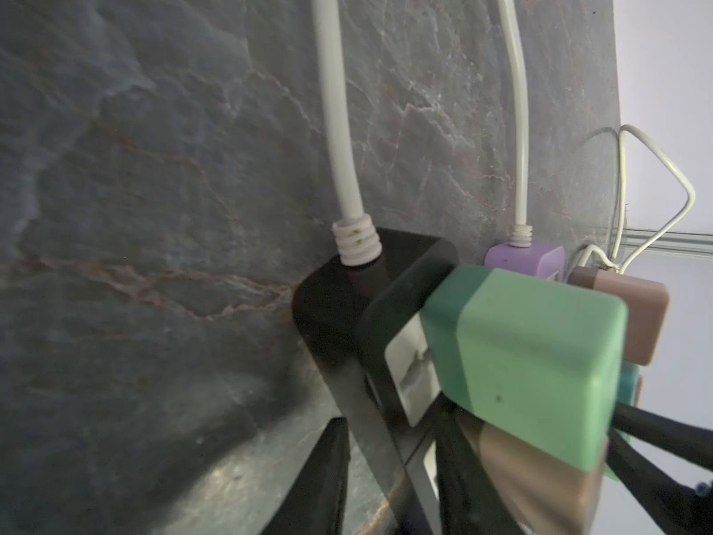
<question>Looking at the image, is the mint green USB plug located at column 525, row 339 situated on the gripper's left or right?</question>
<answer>right</answer>
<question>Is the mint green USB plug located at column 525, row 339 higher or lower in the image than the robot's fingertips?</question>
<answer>higher</answer>
